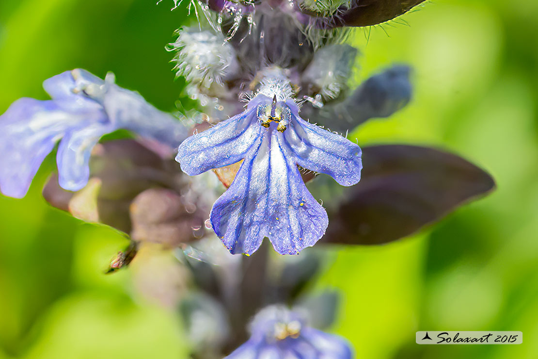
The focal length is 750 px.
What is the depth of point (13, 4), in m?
0.07
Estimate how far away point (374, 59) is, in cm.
7.9
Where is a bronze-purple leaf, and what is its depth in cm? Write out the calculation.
Position in the image: (402, 193)
Edge pixels: (329, 219), (478, 167)
Span in the image = sqrt((478 - 329)^2 + (219 - 167)^2) = 158 px
Actual span: about 1.2 cm
Depth = focal length * actual span / span in the image = 750 * 1.2 / 158 = 5.7 cm
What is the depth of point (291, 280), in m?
0.06
